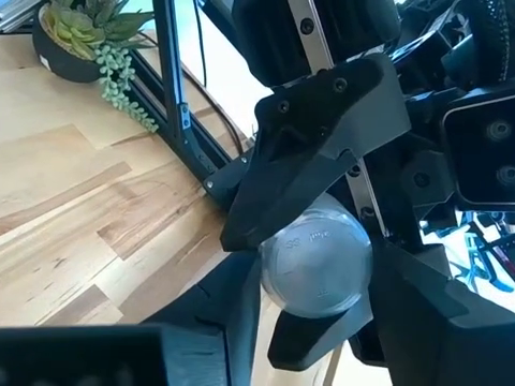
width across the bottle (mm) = 32
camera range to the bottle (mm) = 96
